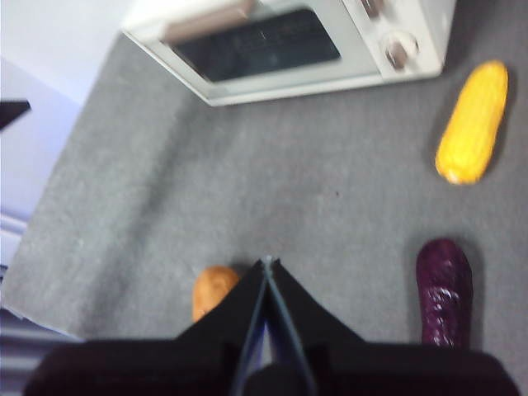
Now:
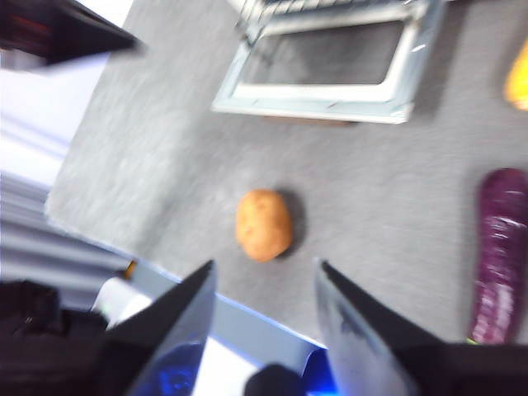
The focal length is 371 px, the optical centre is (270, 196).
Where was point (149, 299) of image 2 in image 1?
hidden
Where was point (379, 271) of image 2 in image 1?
hidden
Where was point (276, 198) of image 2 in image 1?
[231, 276]
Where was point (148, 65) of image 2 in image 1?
[108, 143]
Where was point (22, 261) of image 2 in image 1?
out of view
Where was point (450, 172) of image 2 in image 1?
[393, 241]
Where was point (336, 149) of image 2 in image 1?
[288, 222]
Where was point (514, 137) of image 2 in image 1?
[446, 206]
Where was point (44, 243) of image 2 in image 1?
[2, 327]
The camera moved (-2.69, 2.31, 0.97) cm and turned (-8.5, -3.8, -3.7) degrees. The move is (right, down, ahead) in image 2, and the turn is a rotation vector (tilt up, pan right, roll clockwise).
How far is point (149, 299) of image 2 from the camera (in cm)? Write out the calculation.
Same point in image 1: hidden, so can't triangulate
Estimated depth ≈ 56.1 cm
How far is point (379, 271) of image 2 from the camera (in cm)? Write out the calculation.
Same point in image 1: hidden, so can't triangulate
Estimated depth ≈ 37.6 cm
